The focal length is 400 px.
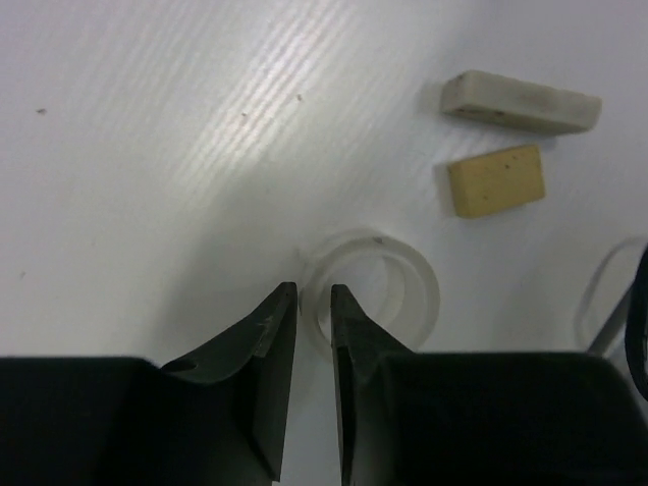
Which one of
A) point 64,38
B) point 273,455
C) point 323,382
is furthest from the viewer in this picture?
point 323,382

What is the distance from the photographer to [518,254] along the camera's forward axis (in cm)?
16.4

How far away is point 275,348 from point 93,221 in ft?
0.274

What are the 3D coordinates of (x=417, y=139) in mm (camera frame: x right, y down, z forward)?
(35, -39, 151)

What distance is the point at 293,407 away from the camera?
6.21 inches

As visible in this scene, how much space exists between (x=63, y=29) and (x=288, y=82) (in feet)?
0.240

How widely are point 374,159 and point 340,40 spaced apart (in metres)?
0.043

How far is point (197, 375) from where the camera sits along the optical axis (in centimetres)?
6.6

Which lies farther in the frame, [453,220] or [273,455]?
[453,220]

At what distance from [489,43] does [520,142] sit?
39 mm

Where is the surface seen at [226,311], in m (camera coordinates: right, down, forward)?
(-0.036, 0.025, 0.149)

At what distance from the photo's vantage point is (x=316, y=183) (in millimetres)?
147

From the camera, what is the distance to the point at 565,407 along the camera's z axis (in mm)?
31

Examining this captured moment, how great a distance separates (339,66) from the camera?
0.468 feet

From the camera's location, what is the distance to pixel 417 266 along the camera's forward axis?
15.3 cm

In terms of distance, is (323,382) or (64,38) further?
(323,382)

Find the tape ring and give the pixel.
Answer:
(425, 293)

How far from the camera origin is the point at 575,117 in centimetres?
14.2
